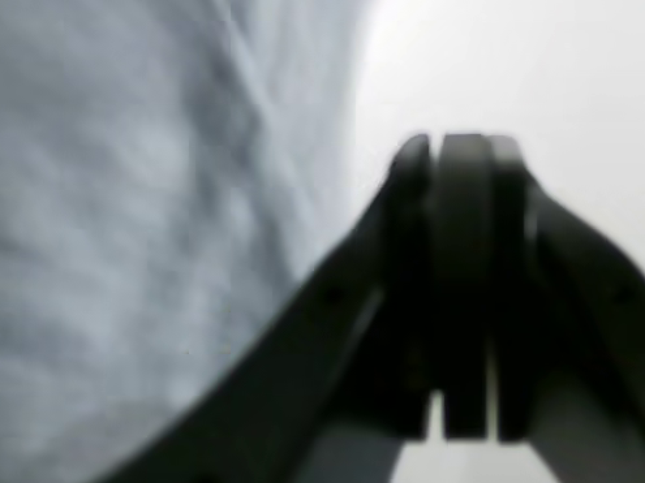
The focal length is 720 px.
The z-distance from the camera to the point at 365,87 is 226 mm.
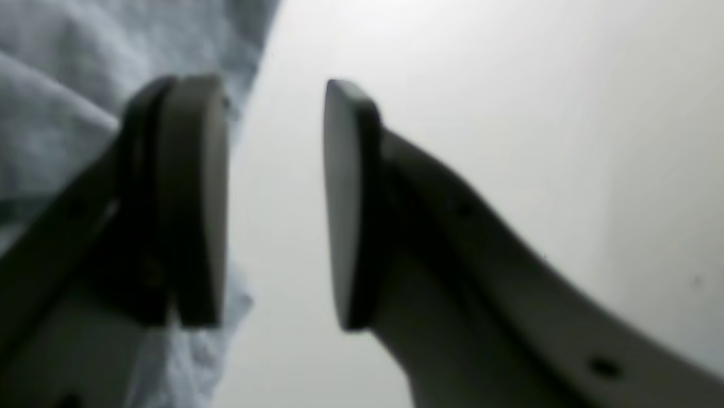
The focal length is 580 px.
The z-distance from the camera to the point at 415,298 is 87 mm.
